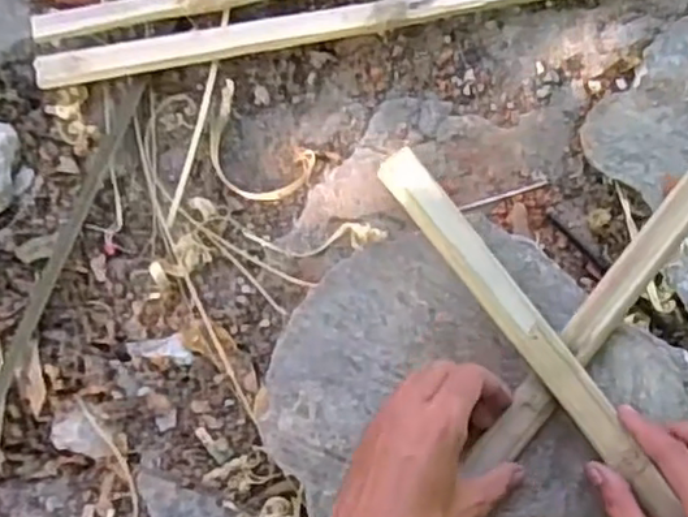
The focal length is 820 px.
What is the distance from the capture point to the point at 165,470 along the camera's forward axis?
23.54 inches

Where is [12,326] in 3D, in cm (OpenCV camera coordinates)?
(-22.2, 5.0, 62.8)

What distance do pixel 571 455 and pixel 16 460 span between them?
389 mm

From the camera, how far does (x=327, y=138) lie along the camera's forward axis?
0.637 metres

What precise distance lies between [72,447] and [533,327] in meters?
0.340

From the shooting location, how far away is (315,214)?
0.620 metres

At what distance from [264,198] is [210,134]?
62 millimetres

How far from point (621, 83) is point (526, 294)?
207 millimetres

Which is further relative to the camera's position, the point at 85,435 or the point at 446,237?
the point at 85,435

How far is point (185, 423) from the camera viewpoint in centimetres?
60.3

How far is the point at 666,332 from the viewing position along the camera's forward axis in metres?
0.570

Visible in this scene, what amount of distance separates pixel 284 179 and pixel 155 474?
0.749 feet

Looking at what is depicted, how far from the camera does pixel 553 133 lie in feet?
1.994

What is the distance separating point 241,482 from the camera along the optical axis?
1.911ft

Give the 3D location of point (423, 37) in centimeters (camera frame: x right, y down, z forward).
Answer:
(6.5, -16.9, 64.4)

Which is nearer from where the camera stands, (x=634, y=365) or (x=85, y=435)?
(x=634, y=365)

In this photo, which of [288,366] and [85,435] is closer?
[288,366]

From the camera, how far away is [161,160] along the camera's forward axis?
646mm

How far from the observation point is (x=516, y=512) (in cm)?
51.7

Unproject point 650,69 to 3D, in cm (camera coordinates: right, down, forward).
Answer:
(23.4, -14.4, 60.0)

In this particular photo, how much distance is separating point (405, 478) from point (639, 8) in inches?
16.23
